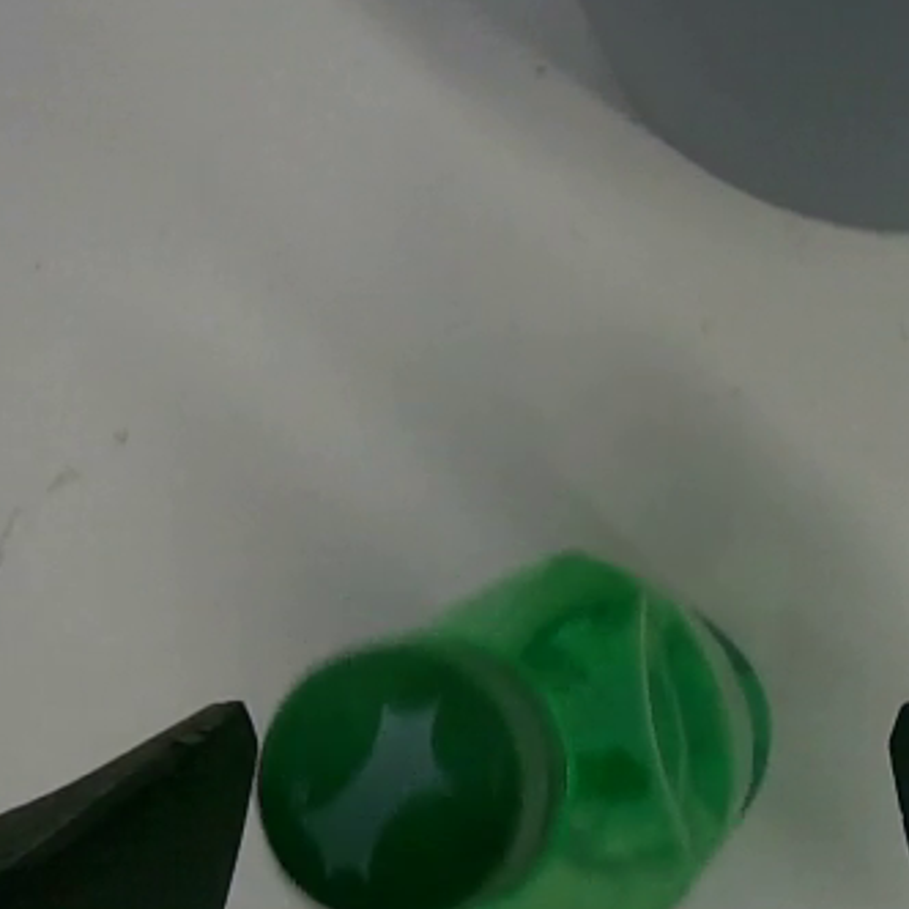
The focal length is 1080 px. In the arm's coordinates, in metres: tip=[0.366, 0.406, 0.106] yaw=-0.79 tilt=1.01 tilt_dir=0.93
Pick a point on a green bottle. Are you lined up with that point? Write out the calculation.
Green bottle: at (518, 776)
Spot straight below the gripper: (568, 732)
Offset right in the picture: about 0.005 m, ignoring height (the point only appears left of the landing spot because of the viewpoint)
Offset up in the picture: about -0.005 m
Picture right, in the arm's axes = (cos(yaw), sin(yaw)) = (cos(-0.79), sin(-0.79)) = (0.704, -0.710)
Picture up, in the arm's axes = (-sin(yaw), cos(yaw)) = (0.710, 0.704)
Move = offset right * picture right + offset up * picture up = 0.005 * (0.704, -0.710) + (-0.005) * (0.710, 0.704) = (0.000, -0.007) m
Target = tip + move = (0.366, 0.406) + (0.000, -0.007) = (0.366, 0.399) m
Distance to move = sqrt(0.000^2 + (-0.007)^2) = 0.007 m
Lined up (within 0.02 m)? 0.007 < 0.02, so yes
